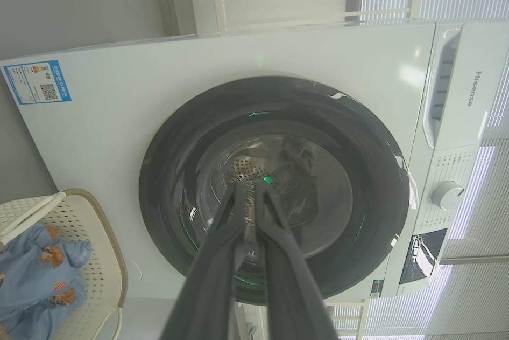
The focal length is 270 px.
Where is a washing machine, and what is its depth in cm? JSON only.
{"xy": [334, 111], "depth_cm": 40.8}
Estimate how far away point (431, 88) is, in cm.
41.7
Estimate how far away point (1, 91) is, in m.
0.467
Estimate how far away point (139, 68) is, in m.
0.412
